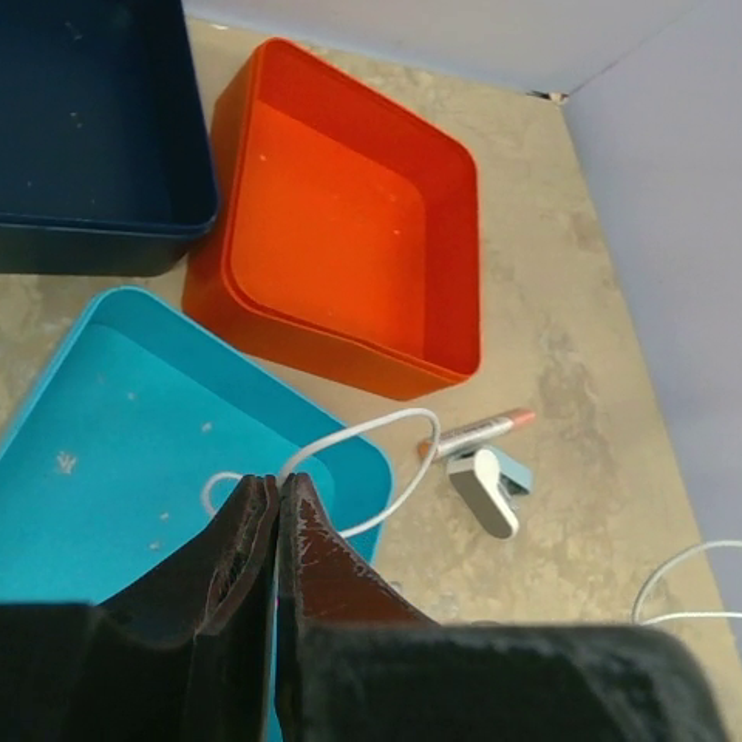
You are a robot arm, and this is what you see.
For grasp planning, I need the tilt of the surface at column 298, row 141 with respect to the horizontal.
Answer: 2 degrees
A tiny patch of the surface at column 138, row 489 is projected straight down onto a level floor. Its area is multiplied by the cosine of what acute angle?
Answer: 0 degrees
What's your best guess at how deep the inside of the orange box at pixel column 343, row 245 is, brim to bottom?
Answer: 2.2 inches
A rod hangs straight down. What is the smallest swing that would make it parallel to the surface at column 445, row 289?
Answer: 4 degrees
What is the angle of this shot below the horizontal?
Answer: 47 degrees
